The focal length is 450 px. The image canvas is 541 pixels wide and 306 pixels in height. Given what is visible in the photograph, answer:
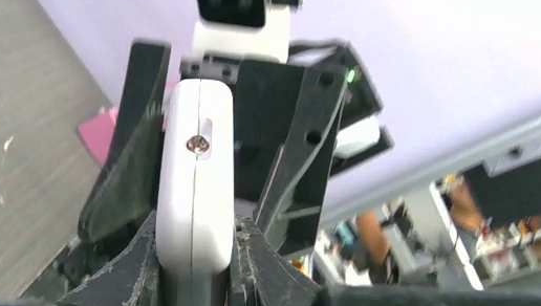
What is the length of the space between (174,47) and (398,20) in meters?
0.382

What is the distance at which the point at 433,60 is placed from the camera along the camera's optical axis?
2.582 feet

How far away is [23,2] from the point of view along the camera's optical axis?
2.366 feet

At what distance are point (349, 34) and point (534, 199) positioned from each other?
1.641 feet

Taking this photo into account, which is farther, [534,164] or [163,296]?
[534,164]

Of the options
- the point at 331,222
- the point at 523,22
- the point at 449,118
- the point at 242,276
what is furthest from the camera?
the point at 331,222

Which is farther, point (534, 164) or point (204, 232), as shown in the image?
point (534, 164)

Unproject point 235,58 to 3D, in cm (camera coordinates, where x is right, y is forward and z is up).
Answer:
(-2.2, 27.2, 5.7)

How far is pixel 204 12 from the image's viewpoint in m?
0.266

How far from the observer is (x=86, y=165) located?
26.58 inches

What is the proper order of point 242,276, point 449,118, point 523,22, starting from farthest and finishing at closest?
1. point 449,118
2. point 523,22
3. point 242,276

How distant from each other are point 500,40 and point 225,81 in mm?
648

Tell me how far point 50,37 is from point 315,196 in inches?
26.70

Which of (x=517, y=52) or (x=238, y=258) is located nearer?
(x=238, y=258)

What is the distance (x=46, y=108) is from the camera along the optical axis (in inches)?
25.73

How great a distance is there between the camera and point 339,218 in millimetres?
890

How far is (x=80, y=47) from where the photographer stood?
0.803 m

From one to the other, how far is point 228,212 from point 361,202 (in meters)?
0.795

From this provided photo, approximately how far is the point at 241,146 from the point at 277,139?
21 mm

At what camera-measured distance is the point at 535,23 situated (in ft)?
2.469

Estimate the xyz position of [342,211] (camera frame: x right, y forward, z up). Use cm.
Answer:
(13.3, 88.4, -11.1)

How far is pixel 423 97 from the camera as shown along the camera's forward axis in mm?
811

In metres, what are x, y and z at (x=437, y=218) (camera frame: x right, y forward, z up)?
(0.334, 0.962, -0.134)
